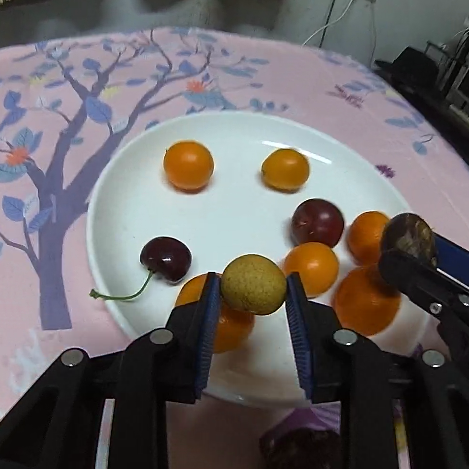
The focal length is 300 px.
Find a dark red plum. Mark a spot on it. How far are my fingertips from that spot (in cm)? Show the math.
Where the fingertips would meet: pixel (251, 286), depth ≈ 13.1 cm
Dark red plum: pixel (316, 223), depth ≈ 19.5 cm
Forward = object depth - fingertip depth = 19.5 - 13.1 = 6.4 cm
Right of the fingertips ≈ 4.4 cm
Down from the fingertips ≈ -2.6 cm
Straight-line distance = √(forward² + right² + down²) = √(6.4² + 4.4² + (-2.6)²) = 8.2 cm
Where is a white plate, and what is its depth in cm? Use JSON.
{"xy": [141, 200], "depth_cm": 20.6}
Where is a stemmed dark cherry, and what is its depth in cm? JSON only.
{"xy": [166, 257], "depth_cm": 16.0}
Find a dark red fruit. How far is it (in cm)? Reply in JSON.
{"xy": [301, 459], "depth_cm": 12.0}
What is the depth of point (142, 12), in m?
0.736
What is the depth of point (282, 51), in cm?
53.2
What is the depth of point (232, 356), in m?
0.152
